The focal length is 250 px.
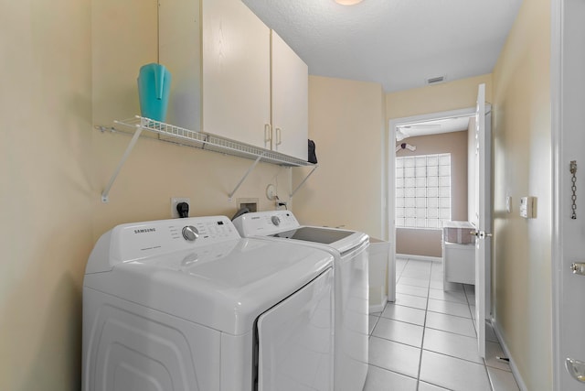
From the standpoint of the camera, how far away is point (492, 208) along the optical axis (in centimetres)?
251

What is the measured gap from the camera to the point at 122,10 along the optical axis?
1177 millimetres

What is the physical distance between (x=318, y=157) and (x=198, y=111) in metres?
1.76

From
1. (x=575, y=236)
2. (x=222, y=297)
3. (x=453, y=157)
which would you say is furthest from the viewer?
(x=453, y=157)

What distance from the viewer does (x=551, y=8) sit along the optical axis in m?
1.14

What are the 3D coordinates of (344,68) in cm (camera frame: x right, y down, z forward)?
(52, -127, 254)

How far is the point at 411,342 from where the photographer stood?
217cm

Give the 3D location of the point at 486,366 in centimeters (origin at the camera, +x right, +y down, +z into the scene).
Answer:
(143, 126, 187)

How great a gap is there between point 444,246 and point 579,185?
8.53ft

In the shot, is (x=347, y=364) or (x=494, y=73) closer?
(x=347, y=364)

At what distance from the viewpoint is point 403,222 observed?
5328 mm

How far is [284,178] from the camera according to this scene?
7.82 feet

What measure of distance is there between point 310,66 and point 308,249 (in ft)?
6.82

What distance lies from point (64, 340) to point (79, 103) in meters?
0.92

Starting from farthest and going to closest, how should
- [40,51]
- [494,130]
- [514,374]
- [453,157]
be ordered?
[453,157]
[494,130]
[514,374]
[40,51]

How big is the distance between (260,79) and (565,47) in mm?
1407

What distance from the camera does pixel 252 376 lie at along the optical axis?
0.63 m

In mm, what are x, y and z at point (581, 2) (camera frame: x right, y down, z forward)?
(1159, -773, 1020)

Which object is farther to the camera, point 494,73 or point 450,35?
point 494,73

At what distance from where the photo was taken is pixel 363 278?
1502mm

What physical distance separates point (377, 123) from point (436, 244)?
127 inches

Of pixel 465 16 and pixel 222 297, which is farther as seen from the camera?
pixel 465 16

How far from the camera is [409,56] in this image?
2.30 meters
